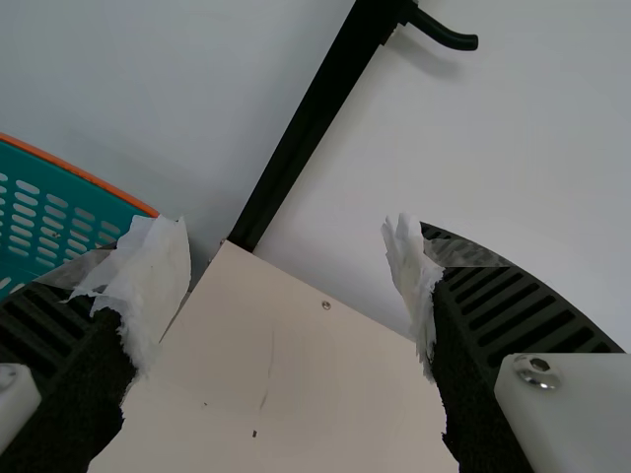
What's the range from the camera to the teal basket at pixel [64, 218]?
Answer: 48.7 cm.
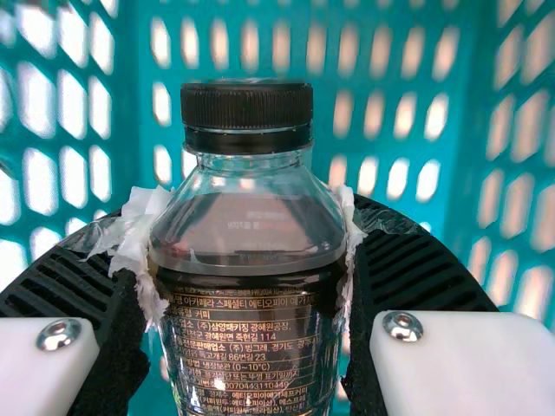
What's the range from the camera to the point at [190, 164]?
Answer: 20.5 cm.
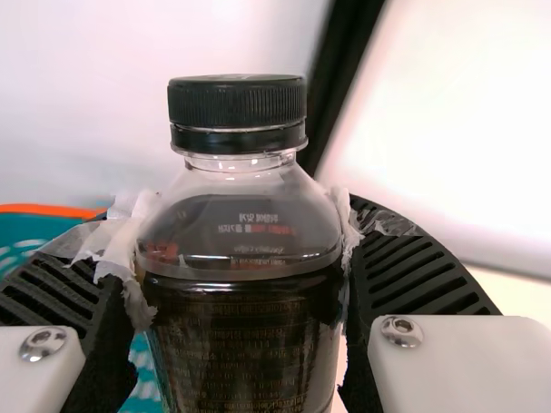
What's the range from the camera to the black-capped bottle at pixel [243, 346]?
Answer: 8.9 cm.
